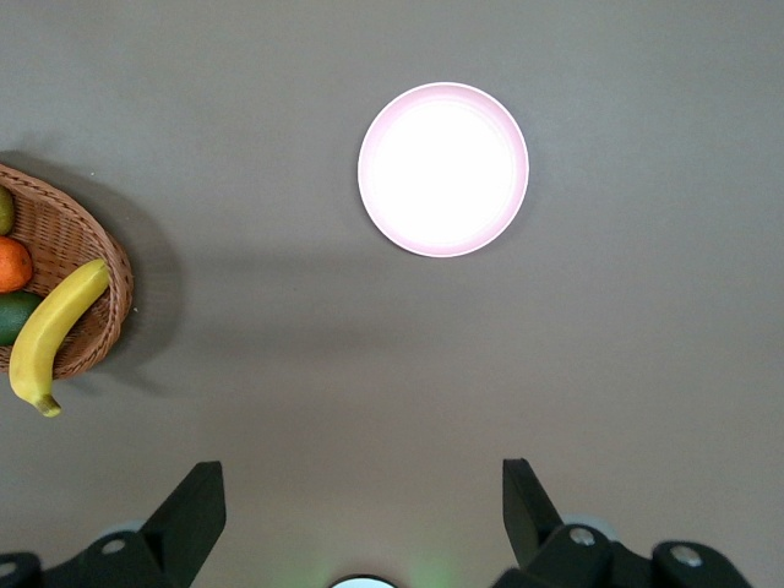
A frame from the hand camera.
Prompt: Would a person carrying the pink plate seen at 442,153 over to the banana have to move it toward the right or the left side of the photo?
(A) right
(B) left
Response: (B)

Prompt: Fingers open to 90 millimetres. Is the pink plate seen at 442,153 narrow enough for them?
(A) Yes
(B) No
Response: (B)

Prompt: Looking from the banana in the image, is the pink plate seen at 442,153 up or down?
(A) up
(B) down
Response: (A)

